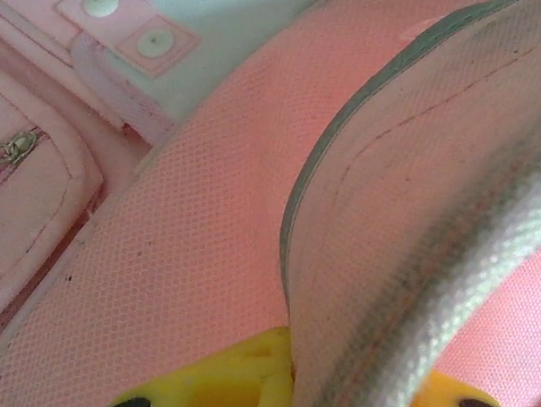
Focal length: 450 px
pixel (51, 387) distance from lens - 12.1 centimetres.
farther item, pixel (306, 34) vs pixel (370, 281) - Pixel (306, 34).
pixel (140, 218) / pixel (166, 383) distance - 7.2 centimetres.
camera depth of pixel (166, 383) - 7.0 centimetres.
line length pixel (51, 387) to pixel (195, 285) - 4.4 centimetres.
